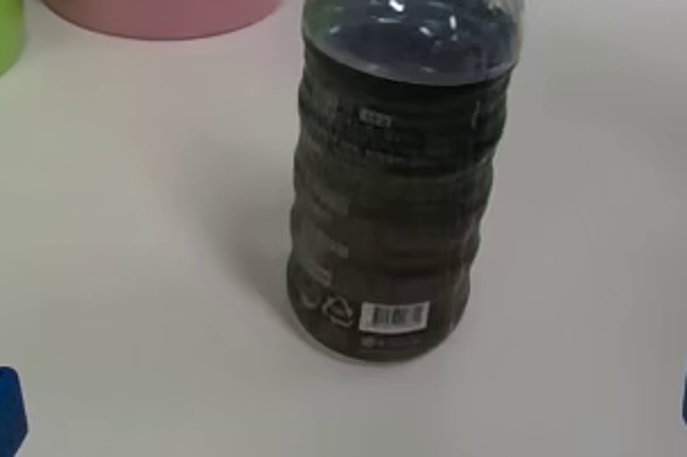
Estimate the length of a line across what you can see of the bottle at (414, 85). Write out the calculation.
Physical size ≈ 6.3 cm
Endpoints: (302, 79), (507, 91)
Size in the image = √((507 - 302)² + (91 - 79)²) = 205 px
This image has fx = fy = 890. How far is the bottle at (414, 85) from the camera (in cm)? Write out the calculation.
Distance from the camera = focal length · physical size / size in the image = 890 · 6.3 / 205 = 27.4 cm
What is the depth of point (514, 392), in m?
0.313
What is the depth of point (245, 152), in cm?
42.2
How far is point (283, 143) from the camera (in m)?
0.431
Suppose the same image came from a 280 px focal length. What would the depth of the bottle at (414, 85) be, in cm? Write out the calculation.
Distance from the camera = focal length · physical size / size in the image = 280 · 6.3 / 205 = 8.6 cm
